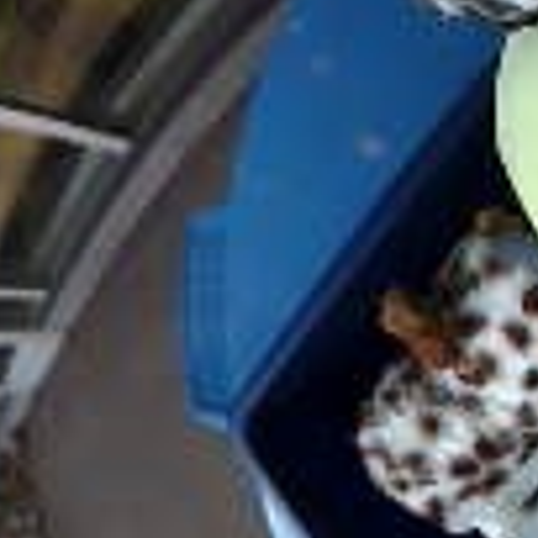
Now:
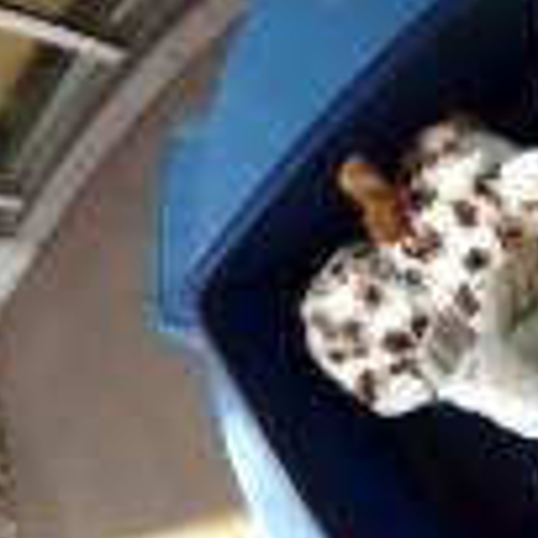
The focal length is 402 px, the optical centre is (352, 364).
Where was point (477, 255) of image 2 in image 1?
[535, 374]
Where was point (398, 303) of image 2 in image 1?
[459, 429]
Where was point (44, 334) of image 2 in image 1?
[78, 421]
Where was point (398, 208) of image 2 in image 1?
[446, 339]
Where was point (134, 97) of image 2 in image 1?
[145, 183]
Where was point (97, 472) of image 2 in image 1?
out of view
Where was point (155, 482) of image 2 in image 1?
out of view
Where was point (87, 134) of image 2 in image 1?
[103, 225]
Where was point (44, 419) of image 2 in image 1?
[83, 504]
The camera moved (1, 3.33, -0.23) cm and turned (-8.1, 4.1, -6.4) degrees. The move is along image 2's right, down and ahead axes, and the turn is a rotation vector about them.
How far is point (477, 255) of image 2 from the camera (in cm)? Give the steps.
Match in image 1: (535, 374)
Lens distortion: too large to triangulate
Depth by eye ≈ 15.2 cm
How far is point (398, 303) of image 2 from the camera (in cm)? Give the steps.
Match in image 1: (459, 429)
Lens distortion: small
Without the rotation = (459, 429) rotated by (8.1, -4.1, 6.4) degrees = (423, 381)
Shift in y = 381 - 303 = 78 px
Pixels from centre = 381 - 364 = 17 px
Depth = (focal length * move down - pixels from centre * move ahead) / shift = (402 * 3.33 - 17 * (-0.23)) / 78 = (1338.66 - (-3.91)) / 78 = 1342.57 / 78 = 17.2 cm
